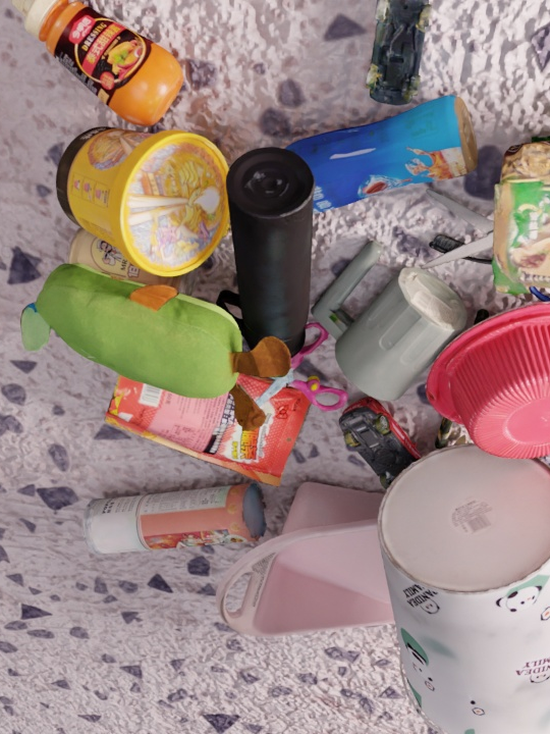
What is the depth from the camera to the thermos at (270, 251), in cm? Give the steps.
Edges: (293, 151), (293, 354)
Physical size across the view ≈ 17.7 cm
Size in the image = 354 - 151 = 203 px
Focal length ≈ 930 px
Distance from the camera = focal length × physical size / size in the image = 930 × 17.7 / 203 = 81.1 cm
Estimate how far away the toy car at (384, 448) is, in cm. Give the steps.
Edges: (348, 406), (403, 469)
Physical size across the view ≈ 9.0 cm
Size in the image = √((403 - 348)² + (469 - 406)²) = 84 px
Distance from the camera = focal length × physical size / size in the image = 930 × 9.0 / 84 = 99.6 cm
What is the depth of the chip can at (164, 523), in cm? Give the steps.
Edges: (84, 527), (264, 511)
Physical size across the view ≈ 21.6 cm
Size in the image = √((264 - 84)² + (527 - 511)²) = 181 px
Distance from the camera = focal length × physical size / size in the image = 930 × 21.6 / 181 = 111.0 cm
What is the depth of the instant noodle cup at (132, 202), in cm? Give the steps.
Edges: (58, 199), (227, 199)
Physical size across the view ≈ 14.5 cm
Size in the image = 227 - 58 = 169 px
Distance from the camera = focal length × physical size / size in the image = 930 × 14.5 / 169 = 79.8 cm
